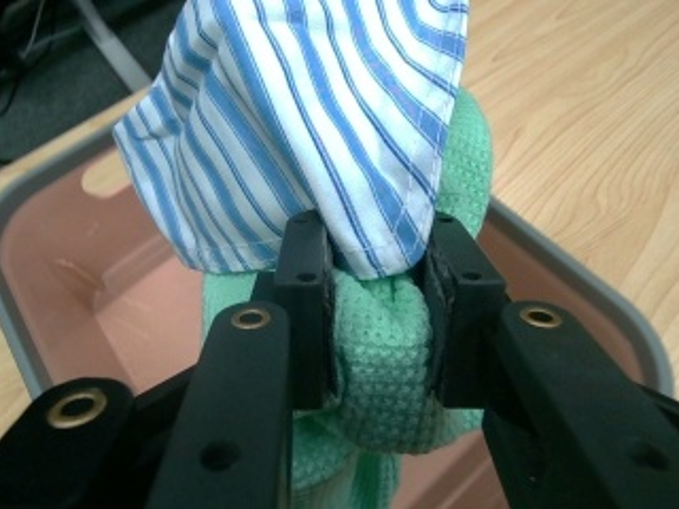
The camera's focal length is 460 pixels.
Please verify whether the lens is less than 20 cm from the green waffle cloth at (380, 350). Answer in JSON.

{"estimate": true}

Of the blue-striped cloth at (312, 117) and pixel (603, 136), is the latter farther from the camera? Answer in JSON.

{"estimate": true}

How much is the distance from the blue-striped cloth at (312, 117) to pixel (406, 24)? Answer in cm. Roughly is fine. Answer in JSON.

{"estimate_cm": 4}

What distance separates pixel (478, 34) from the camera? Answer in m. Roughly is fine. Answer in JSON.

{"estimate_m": 0.39}

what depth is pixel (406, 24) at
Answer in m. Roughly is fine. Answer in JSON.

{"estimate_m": 0.12}

